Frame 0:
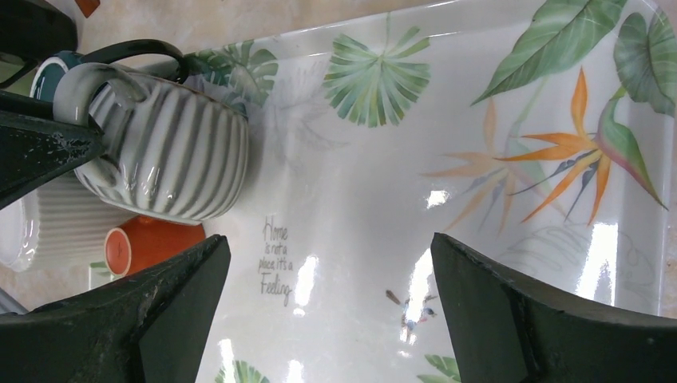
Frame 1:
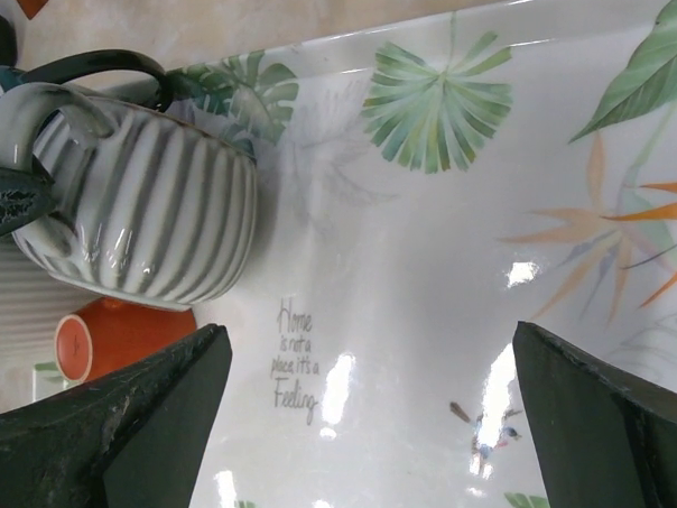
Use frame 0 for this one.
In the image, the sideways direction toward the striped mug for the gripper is left.
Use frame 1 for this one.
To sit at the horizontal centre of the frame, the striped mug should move right.
